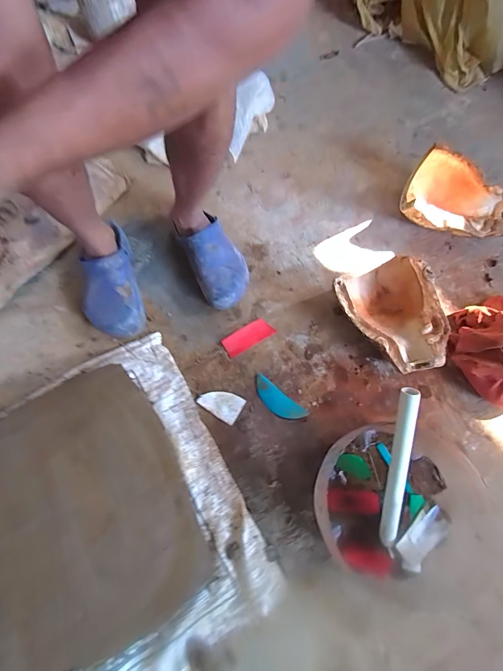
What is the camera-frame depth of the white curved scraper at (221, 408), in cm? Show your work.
Edges: (197, 397), (236, 421)
True size across the view ~ 8.8 cm
Size in the image = sqrt((236 - 197)**2 + (421 - 397)**2) = 46 px
Focal length ~ 340 px
Depth = focal length * true size / size in the image = 340 * 8.8 / 46 = 65.0 cm
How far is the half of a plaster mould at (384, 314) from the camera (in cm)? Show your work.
Edges: (395, 255), (436, 368)
True size across the view ~ 23.8 cm
Size in the image = sqrt((436 - 395)**2 + (368 - 255)**2) = 120 px
Depth = focal length * true size / size in the image = 340 * 23.8 / 120 = 67.4 cm
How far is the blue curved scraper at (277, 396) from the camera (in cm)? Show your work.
Edges: (255, 376), (306, 417)
True size across the view ~ 12.7 cm
Size in the image = sqrt((306 - 255)**2 + (417 - 376)**2) = 65 px
Depth = focal length * true size / size in the image = 340 * 12.7 / 65 = 66.4 cm
